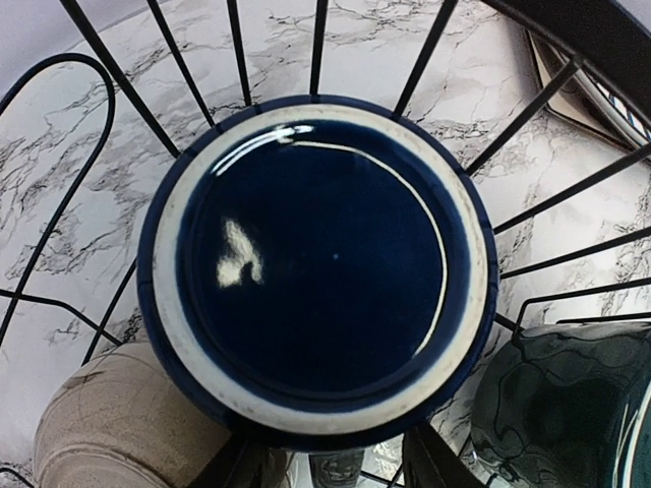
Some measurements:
(1) Farther one, the navy mug at pixel (315, 269) or the spot at pixel (246, 77)?
[1] the spot at pixel (246, 77)
[2] the navy mug at pixel (315, 269)
Solution: 1
(2) the depth at the spot at pixel (361, 388)?
[1] 12.5 centimeters
[2] 23.8 centimeters
[3] 3.4 centimeters
[4] 6.5 centimeters
Solution: 4
(3) Which is at less depth: the spot at pixel (298, 310) or the spot at pixel (617, 131)?
[1] the spot at pixel (298, 310)
[2] the spot at pixel (617, 131)
Solution: 1
(4) Distance of the cream bowl at pixel (112, 432) from the lens?
[1] 3.8 centimeters
[2] 7.6 centimeters
[3] 15.2 centimeters
[4] 1.9 centimeters
Solution: 2
(5) Judging from the image, how far is the navy mug at pixel (315, 269) from the cream bowl at pixel (112, 432)?
[1] 7.8 centimeters
[2] 2.5 centimeters
[3] 13.8 centimeters
[4] 4.4 centimeters
Solution: 1
(6) How far apart are the spot at pixel (361, 388) and the spot at pixel (617, 131) in real space, point to point?
[1] 27.8 centimeters
[2] 77.4 centimeters
[3] 46.4 centimeters
[4] 129.2 centimeters
Solution: 1
(7) what is distance between the spot at pixel (298, 310) and the spot at pixel (326, 347)
Solution: 1.0 centimeters
